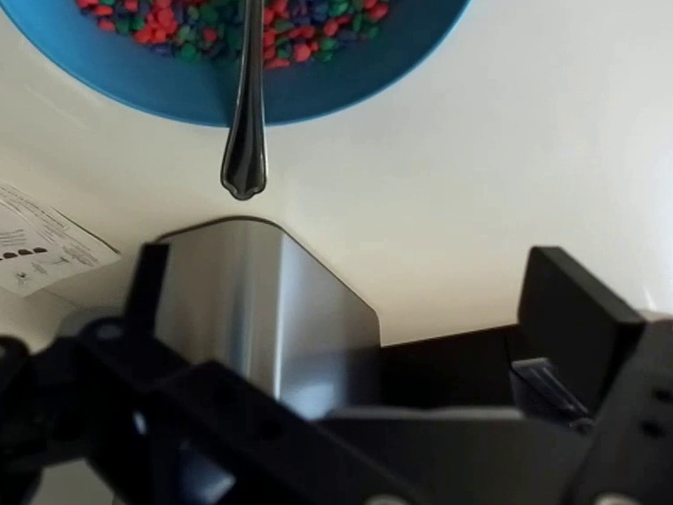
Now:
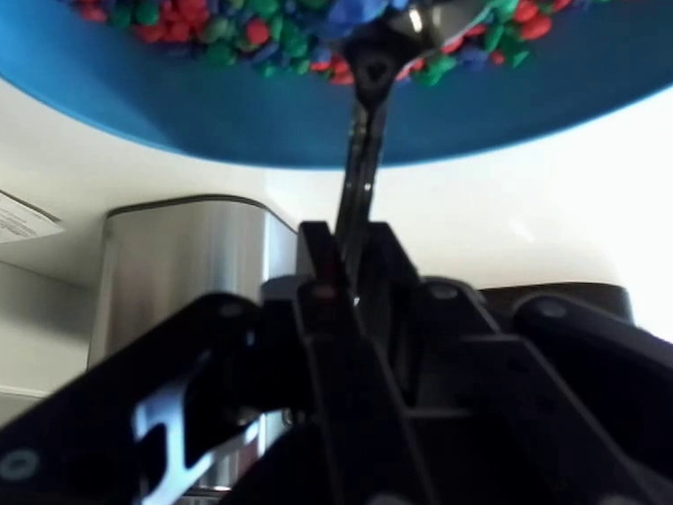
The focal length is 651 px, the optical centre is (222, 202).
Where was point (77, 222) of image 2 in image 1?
[131, 251]
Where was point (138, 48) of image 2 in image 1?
[136, 48]
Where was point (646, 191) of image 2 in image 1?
[594, 189]
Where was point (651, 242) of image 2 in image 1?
[634, 252]
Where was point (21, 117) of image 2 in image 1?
[82, 145]
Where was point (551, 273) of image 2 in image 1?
hidden
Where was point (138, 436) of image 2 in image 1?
on the gripper
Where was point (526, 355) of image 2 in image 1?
on the gripper
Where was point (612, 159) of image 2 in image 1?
[546, 156]
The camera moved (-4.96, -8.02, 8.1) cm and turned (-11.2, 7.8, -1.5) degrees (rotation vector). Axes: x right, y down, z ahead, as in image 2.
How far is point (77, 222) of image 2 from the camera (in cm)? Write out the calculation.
Match in image 1: (131, 251)
Lens distortion: small
Without the rotation = (131, 251) rotated by (11.2, -7.8, 1.5) degrees = (38, 119)
Parallax in y = 119 - 222 = -103 px
Pixels from centre = 119 - 202 = -83 px
Depth = (focal length × move down - pixels from centre × move ahead) / parallax = (651 × (-8.02) - (-83) × 8.1) / (-103) = (-5221.02 - (-672.3)) / (-103) = -4548.72 / (-103) = 44.2 cm
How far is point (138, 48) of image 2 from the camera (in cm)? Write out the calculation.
Match in image 1: (136, 48)
Lens distortion: small
Without the rotation = (136, 48) rotated by (11.2, -7.8, 1.5) degrees = (40, -106)
Parallax in y = -106 - 48 = -154 px
Pixels from centre = -106 - 202 = -308 px
Depth = (focal length × move down - pixels from centre × move ahead) / parallax = (651 × (-8.02) - (-308) × 8.1) / (-154) = (-5221.02 - (-2494.8)) / (-154) = -2726.22 / (-154) = 17.7 cm
